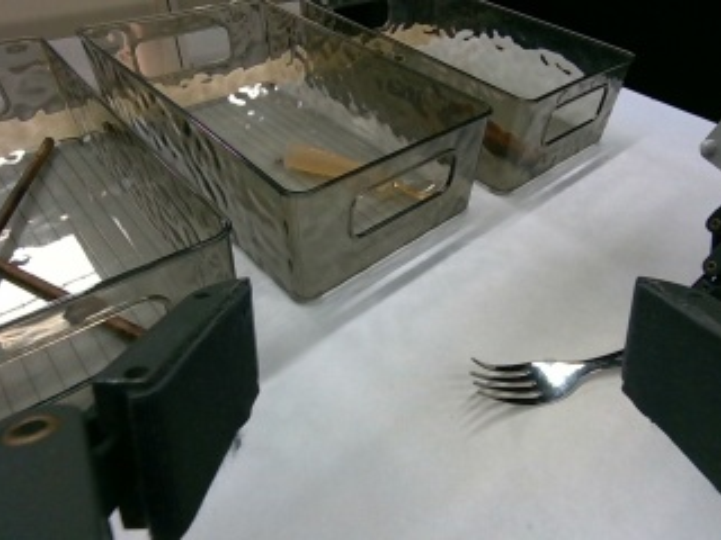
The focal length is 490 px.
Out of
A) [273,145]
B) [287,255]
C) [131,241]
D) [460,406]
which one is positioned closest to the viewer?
[460,406]

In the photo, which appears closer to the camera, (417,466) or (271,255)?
(417,466)

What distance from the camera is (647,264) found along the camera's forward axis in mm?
309

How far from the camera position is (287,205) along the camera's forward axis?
0.23m

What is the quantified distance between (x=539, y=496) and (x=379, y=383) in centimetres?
8.8

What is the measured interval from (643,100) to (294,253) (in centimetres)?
44.9

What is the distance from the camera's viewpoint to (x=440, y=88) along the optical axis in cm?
32.0

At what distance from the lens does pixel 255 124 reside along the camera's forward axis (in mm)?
422

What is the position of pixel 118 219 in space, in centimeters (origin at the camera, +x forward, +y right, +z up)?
(32.4, -15.3, 3.2)

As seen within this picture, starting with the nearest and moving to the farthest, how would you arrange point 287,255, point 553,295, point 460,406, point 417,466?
point 417,466
point 460,406
point 287,255
point 553,295

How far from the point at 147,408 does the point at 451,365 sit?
0.666ft

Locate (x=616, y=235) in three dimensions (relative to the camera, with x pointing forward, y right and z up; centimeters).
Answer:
(33.0, 18.1, 2.5)

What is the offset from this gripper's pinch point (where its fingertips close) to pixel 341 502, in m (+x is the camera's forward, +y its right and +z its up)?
(0.089, -0.027, -0.088)

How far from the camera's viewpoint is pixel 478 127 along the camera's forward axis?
0.959 feet

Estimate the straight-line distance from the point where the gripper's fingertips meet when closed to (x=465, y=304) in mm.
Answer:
175

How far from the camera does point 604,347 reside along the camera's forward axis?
259mm

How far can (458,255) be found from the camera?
312mm

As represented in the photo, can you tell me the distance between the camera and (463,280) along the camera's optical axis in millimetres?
296

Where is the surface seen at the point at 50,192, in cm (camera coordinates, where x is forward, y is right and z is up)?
(34.4, -20.6, 5.2)

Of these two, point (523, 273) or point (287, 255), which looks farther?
point (523, 273)

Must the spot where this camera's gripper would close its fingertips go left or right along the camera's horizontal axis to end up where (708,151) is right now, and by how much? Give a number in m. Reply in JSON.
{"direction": "right", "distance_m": 0.121}

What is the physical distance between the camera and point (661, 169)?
1.302ft

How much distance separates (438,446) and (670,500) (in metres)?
0.10

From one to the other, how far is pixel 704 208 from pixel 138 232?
40.7 cm

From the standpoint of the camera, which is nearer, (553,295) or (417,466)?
(417,466)

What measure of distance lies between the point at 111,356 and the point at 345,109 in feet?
0.87

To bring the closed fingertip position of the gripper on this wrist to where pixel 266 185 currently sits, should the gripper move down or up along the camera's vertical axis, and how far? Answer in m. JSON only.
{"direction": "up", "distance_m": 0.048}
